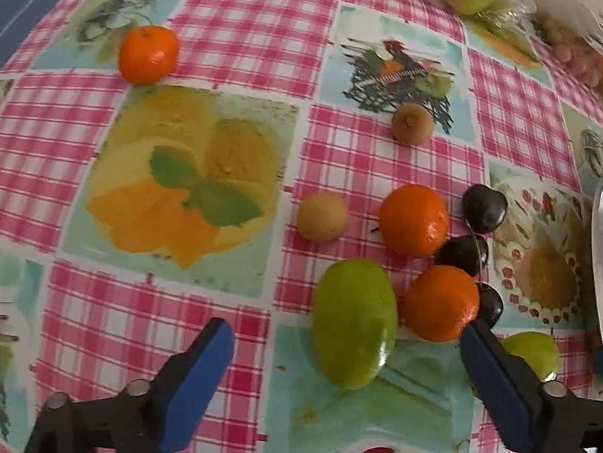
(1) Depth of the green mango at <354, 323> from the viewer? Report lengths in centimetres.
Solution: 12 cm
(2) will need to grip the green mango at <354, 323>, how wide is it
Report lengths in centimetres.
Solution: 4 cm
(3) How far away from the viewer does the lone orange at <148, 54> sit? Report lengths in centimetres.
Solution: 14 cm
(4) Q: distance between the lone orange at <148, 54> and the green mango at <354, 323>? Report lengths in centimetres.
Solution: 18 cm
